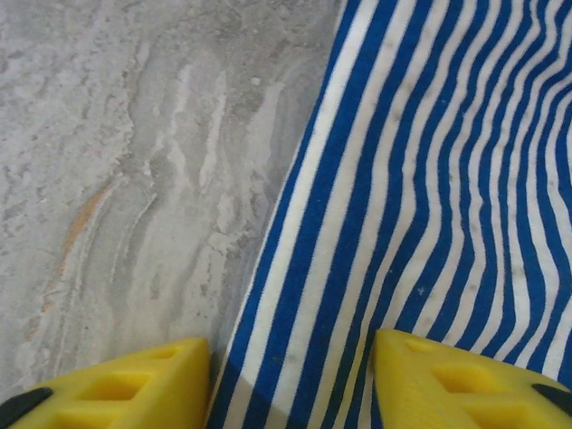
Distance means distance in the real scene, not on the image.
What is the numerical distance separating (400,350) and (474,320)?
0.159 ft

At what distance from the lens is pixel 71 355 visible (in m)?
0.082

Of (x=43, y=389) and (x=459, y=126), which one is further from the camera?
(x=459, y=126)

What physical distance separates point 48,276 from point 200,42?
71 millimetres

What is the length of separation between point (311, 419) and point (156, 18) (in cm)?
11.3

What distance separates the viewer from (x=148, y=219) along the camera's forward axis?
89 millimetres

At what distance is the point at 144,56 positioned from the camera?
91mm

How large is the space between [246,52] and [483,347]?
4.62 inches

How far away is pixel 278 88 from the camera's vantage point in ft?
0.340

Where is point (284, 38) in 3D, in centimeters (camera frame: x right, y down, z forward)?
(0.0, -5.3, 10.5)

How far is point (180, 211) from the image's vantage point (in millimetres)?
92

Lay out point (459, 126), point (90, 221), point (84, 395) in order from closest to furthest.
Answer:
point (84, 395) < point (90, 221) < point (459, 126)

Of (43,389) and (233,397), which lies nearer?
(43,389)

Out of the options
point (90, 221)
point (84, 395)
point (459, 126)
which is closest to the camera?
point (84, 395)

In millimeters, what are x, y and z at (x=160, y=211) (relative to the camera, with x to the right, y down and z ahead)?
(-32, -1, 91)

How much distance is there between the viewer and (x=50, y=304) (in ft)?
0.266

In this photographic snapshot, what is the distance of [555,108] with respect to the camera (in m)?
0.125

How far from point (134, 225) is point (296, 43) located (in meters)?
0.071

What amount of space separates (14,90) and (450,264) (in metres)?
0.124

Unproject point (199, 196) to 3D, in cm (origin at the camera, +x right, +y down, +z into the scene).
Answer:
(-2.3, -0.5, 9.4)

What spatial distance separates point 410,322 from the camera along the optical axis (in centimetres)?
10.3

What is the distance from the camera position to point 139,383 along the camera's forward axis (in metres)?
0.071

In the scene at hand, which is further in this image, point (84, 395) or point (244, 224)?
point (244, 224)
